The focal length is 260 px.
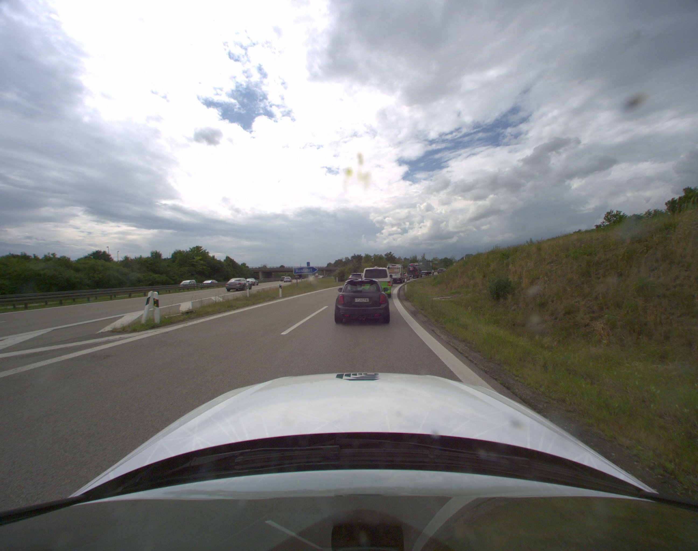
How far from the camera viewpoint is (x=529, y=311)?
9340mm

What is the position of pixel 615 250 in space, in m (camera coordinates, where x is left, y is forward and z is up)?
(-8.66, 8.64, 0.76)

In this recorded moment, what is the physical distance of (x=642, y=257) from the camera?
7800mm

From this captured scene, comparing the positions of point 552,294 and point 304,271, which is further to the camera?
point 304,271

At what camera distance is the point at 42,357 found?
5.19 metres

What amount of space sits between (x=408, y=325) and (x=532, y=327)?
147 inches

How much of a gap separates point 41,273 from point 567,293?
5337 cm

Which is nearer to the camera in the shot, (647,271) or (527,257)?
(647,271)

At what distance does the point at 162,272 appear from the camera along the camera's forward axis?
6110 cm

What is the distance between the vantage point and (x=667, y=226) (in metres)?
8.27

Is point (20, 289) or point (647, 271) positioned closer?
point (647, 271)

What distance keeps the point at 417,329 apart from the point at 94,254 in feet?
331

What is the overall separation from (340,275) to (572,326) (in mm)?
62584

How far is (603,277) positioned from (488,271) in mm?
8598

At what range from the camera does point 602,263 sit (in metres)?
9.04

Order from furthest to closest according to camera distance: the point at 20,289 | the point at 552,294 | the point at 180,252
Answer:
the point at 180,252 > the point at 20,289 > the point at 552,294

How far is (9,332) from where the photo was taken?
777 cm

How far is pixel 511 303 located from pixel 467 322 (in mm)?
4581

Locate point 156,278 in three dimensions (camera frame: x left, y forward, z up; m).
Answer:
(43.01, 57.02, -1.01)

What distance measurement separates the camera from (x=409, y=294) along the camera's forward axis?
1652 cm

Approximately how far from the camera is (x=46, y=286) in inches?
1325

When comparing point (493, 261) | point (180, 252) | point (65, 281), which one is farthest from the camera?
point (180, 252)

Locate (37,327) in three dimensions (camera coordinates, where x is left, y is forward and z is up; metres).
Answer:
(10.33, 8.51, -1.73)
